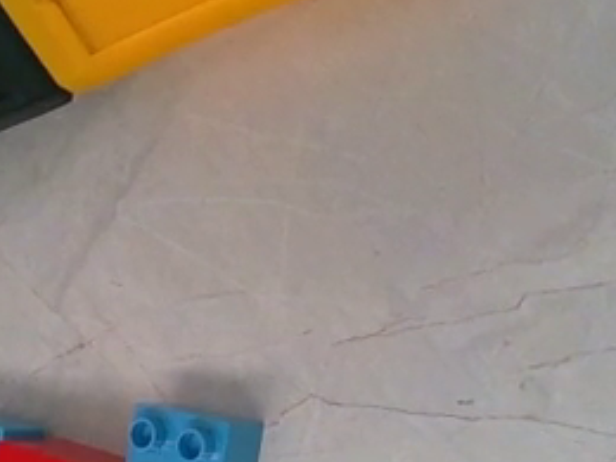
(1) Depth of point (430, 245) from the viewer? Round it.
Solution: 0.24 m
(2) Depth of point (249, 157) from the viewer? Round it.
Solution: 0.27 m
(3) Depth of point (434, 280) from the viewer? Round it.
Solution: 0.24 m
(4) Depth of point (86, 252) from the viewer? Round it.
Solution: 0.30 m
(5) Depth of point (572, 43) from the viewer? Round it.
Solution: 0.24 m
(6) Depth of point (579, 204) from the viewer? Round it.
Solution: 0.23 m
